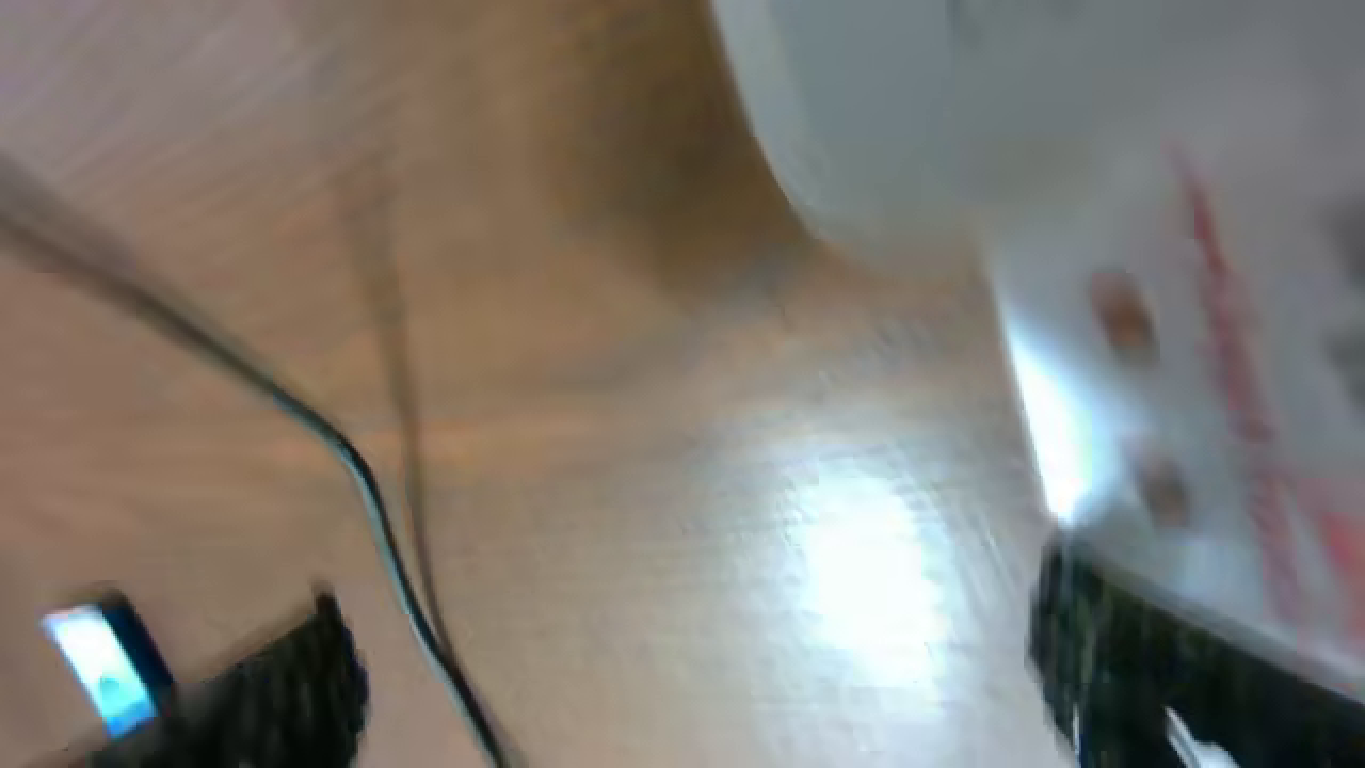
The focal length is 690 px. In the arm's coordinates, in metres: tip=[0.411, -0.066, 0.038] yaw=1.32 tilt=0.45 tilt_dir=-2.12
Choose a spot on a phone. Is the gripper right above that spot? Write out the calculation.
Phone: at (97, 630)
Where the gripper would land: (781, 488)
Offset right in the image: about -0.297 m
Offset up in the image: about -0.129 m
Image right, in the arm's axes = (cos(yaw), sin(yaw)) = (cos(1.32), sin(1.32)) = (0.248, 0.969)
Image up, in the arm's axes = (-sin(yaw), cos(yaw)) = (-0.969, 0.248)
Move = offset right * image right + offset up * image up = -0.297 * (0.248, 0.969) + (-0.129) * (-0.969, 0.248) = (0.051, -0.320) m
New position = tip + move = (0.411, -0.066) + (0.051, -0.320) = (0.462, -0.386) m
Distance to move = sqrt(0.051^2 + (-0.320)^2) = 0.324 m
Lined up (within 0.02 m)? 0.324 >= 0.02, so no
